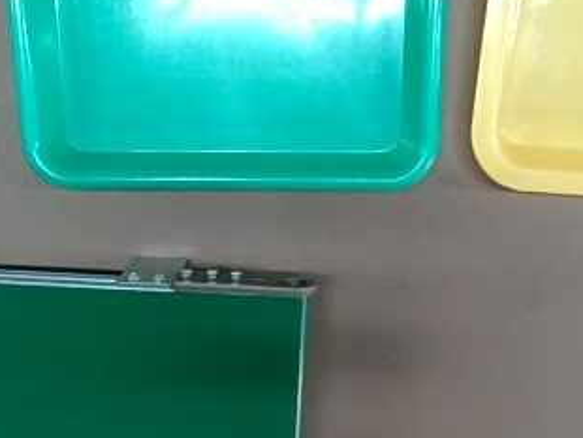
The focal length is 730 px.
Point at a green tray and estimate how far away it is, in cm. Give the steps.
Location: (226, 14)
Edge pixels: (10, 21), (442, 21)
Size in pixels = 442 - 10 = 432 px
Actual size: about 25.0 cm
Distance = focal length * actual size / size in pixels = 730 * 25.0 / 432 = 42.2 cm
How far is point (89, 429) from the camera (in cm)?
44.7
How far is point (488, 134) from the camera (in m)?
0.43
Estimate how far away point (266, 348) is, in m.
0.43
